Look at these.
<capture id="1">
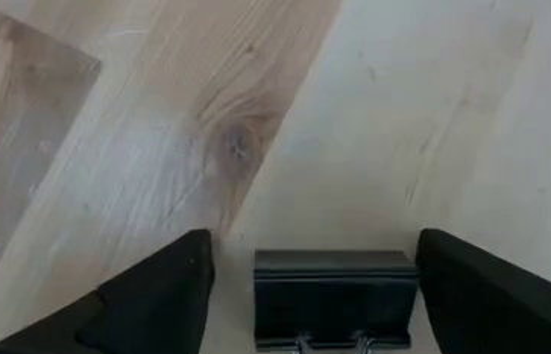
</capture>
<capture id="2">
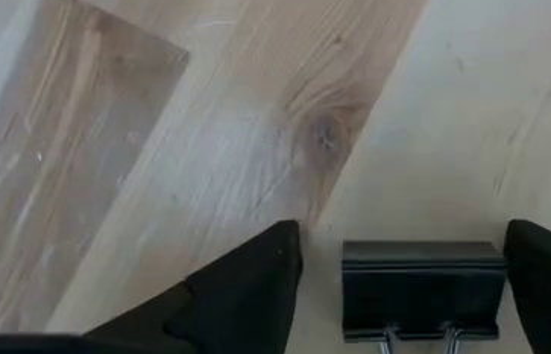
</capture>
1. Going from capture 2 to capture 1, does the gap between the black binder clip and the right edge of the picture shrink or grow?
Grow
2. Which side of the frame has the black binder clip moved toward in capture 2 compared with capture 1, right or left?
Right
